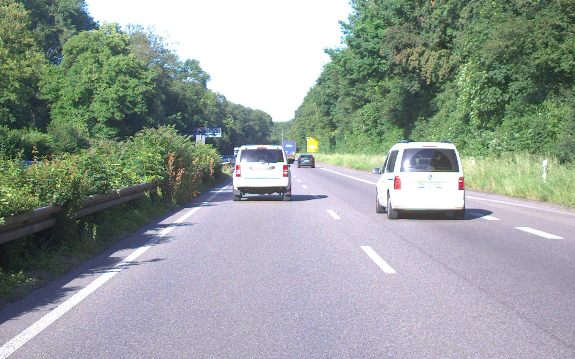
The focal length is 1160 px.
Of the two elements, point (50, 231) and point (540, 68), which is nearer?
point (50, 231)

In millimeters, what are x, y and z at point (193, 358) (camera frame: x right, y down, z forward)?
(-696, 1316, 8609)

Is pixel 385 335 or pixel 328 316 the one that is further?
pixel 328 316

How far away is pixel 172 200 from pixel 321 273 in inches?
671

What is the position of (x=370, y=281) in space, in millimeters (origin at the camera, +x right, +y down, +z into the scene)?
(1006, 1224, 13990)

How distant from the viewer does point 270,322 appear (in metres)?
10.5

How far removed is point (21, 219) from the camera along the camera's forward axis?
13652mm

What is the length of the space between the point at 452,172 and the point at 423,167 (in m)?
0.64

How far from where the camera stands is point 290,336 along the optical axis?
964 cm

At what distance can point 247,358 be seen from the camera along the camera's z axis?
28.2 feet

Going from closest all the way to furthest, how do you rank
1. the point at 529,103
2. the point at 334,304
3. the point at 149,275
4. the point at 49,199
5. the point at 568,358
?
the point at 568,358
the point at 334,304
the point at 149,275
the point at 49,199
the point at 529,103

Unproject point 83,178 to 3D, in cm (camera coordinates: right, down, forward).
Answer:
(-298, -2, 1692)

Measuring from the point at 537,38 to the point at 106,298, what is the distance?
35.5m

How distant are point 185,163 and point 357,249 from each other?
16683 mm

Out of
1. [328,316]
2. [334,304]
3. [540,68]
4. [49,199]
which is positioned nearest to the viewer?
[328,316]

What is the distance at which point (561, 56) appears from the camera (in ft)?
143

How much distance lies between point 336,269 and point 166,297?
3599mm

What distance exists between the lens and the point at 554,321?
10695mm

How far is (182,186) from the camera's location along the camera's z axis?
3195cm

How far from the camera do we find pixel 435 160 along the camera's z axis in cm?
2525

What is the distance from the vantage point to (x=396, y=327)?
1021 centimetres

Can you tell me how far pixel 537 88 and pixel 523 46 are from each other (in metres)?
2.01

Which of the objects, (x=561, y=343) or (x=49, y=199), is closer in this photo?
(x=561, y=343)
